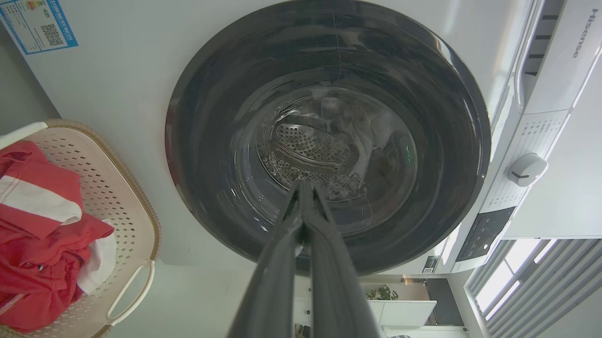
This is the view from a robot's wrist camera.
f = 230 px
[request] Does point (222, 43) lie beyond 10 cm of the camera?
[reply] Yep.
[request] Say the depth of point (392, 34).
[reply] Approximately 24.9 cm.
[request] Figure out whether point (141, 82) or point (271, 172) is nearer the camera.
[reply] Point (141, 82).
[request] Point (439, 142) is how far from the camera?
[reply] Approximately 31.1 cm.
[request] Can you tell how far point (88, 30) is from the camera?
[reply] Approximately 30.3 cm.
